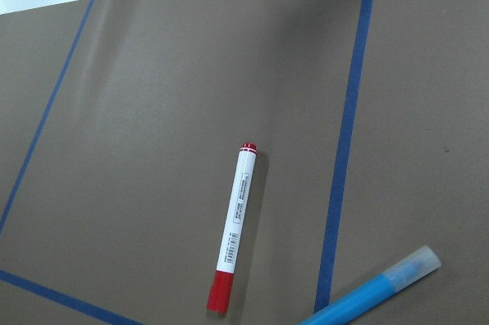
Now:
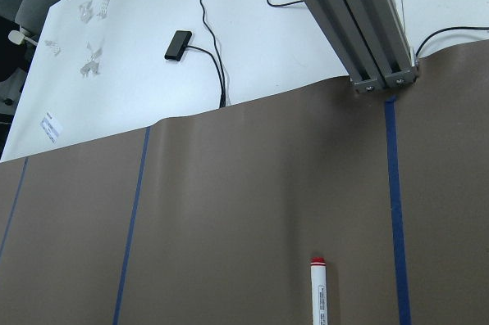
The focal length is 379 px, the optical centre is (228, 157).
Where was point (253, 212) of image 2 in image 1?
[189, 94]
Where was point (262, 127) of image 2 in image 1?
[220, 3]
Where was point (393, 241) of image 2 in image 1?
[339, 133]
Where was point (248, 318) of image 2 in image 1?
[156, 207]
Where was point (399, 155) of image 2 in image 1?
[368, 40]
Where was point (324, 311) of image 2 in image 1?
[243, 201]
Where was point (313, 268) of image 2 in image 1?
[241, 154]
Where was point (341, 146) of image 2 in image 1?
[305, 28]
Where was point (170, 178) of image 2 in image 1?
[104, 54]
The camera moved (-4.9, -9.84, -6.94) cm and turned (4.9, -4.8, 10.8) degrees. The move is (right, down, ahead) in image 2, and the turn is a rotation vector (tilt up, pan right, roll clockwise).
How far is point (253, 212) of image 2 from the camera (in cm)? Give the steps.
Match in image 1: (189, 94)
Lens distortion: small
With the camera's turn undone = (189, 94) rotated by (-4.9, 4.8, -10.8) degrees = (213, 132)
Shift in y = 132 - 212 = -80 px
Pixels from centre = 132 - 157 = -25 px
Depth = (focal length · move down - pixels from centre · move ahead) / shift = (379 · (-9.84) - (-25) · (-6.94)) / (-80) = (-3729.36 - 173.5) / (-80) = -3902.86 / (-80) = 48.8 cm
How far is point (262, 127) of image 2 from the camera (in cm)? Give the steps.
Match in image 1: (220, 3)
Lens distortion: small
With the camera's turn undone = (220, 3) rotated by (-4.9, 4.8, -10.8) degrees = (227, 41)
Shift in y = 41 - 127 = -86 px
Pixels from centre = 41 - 157 = -116 px
Depth = (focal length · move down - pixels from centre · move ahead) / shift = (379 · (-9.84) - (-116) · (-6.94)) / (-86) = (-3729.36 - 805.04) / (-86) = -4534.4 / (-86) = 52.7 cm
